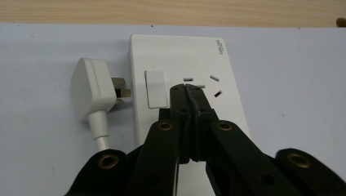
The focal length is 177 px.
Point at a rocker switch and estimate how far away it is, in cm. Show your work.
Pixel: (156, 88)
Endpoints: (146, 90), (166, 88)
Size in the image = sqrt((166 - 146)**2 + (90 - 88)**2) = 20 px
True size ~ 1.5 cm
Depth = focal length * true size / size in the image = 177 * 1.5 / 20 = 13.3 cm
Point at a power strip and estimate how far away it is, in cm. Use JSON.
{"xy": [183, 57], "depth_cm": 14.7}
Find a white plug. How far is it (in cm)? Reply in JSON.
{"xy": [92, 87], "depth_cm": 10.7}
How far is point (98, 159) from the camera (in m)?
0.060
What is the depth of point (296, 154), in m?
0.061
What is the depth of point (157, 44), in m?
0.145
